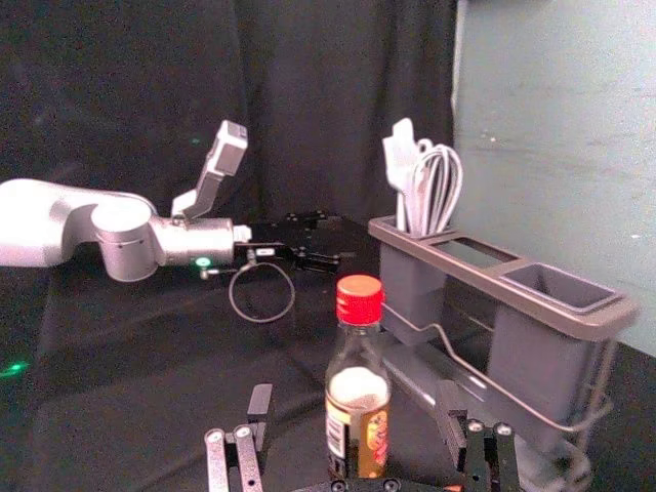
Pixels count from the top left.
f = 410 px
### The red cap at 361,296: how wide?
0.029m

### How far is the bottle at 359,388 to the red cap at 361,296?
0.063m

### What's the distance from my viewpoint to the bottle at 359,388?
0.262m

